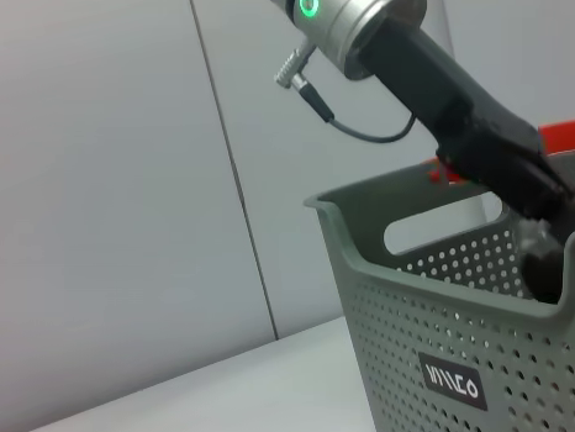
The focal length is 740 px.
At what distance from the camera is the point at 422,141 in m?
0.923

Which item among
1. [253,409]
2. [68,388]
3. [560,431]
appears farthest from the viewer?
[68,388]

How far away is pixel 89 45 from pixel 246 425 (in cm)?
42.9

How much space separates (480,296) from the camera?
346mm

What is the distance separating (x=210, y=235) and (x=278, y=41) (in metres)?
0.236

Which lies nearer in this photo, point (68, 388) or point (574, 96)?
point (574, 96)

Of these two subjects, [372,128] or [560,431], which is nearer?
[560,431]

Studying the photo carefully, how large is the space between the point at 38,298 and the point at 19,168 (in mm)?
141

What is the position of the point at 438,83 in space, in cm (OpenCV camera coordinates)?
(8.7, -7.6, 42.7)

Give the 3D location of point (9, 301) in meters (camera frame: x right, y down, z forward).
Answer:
(-0.297, 0.092, 0.815)

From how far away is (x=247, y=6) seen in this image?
84.6 cm

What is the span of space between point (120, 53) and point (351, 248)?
17.92 inches

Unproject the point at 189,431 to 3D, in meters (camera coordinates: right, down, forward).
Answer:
(-0.090, 0.199, 0.695)

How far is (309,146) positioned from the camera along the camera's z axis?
88.6 cm

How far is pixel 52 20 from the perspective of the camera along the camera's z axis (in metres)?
0.793

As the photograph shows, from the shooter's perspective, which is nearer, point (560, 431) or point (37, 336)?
point (560, 431)

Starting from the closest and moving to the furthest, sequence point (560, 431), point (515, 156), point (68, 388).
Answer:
point (560, 431)
point (515, 156)
point (68, 388)

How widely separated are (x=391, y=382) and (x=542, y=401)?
0.154m

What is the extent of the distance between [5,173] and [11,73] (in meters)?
0.104

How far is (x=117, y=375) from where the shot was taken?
0.855m

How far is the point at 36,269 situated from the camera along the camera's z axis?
0.818 metres

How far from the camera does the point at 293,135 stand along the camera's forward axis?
34.61 inches

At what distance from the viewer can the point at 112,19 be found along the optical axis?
809mm
